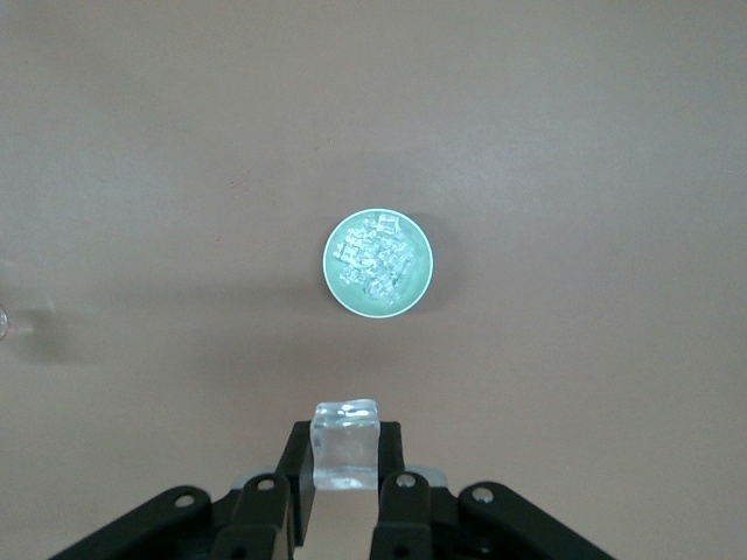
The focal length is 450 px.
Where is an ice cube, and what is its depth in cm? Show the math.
Pixel: (346, 428)
Edges: (345, 401), (345, 489)
Size in pixels = 489 - 401 = 88 px
True size ~ 2.9 cm
Depth = focal length * true size / size in pixels = 450 * 2.9 / 88 = 14.8 cm
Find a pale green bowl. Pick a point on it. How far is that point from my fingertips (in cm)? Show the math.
Where the fingertips would meet: pixel (346, 446), depth ~ 16.4 cm
Pale green bowl: pixel (413, 285), depth ~ 57.2 cm
Ahead = object depth - fingertip depth = 57.2 - 16.4 = 40.8 cm
Right of the fingertips ~ 5.8 cm
Down from the fingertips ~ -5.5 cm
Distance = sqrt(ahead**2 + right**2 + down**2) = sqrt(40.8**2 + 5.8**2 + (-5.5)**2) = 41.6 cm
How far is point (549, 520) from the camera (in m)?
0.099
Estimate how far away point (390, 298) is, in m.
0.578
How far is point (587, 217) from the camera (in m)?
0.574
